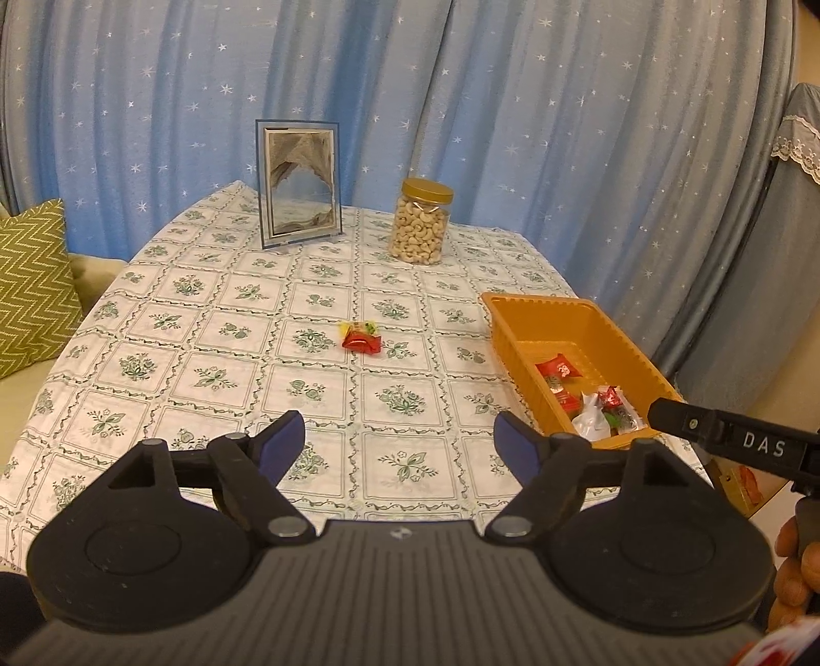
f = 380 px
Is the nut jar more than 20 centimeters wide?
[1] No
[2] Yes

[1]

With respect to the orange tray near (533, 329), what is the relative position of the nut jar near (419, 225) along the camera's left/right, up/down and forward/back axes?
[1] right: 16.2 centimeters, down: 17.9 centimeters and forward: 11.0 centimeters
[2] left: 16.2 centimeters, down: 17.9 centimeters and forward: 11.0 centimeters
[3] right: 16.2 centimeters, up: 17.9 centimeters and forward: 11.0 centimeters
[4] left: 16.2 centimeters, up: 17.9 centimeters and forward: 11.0 centimeters

[4]

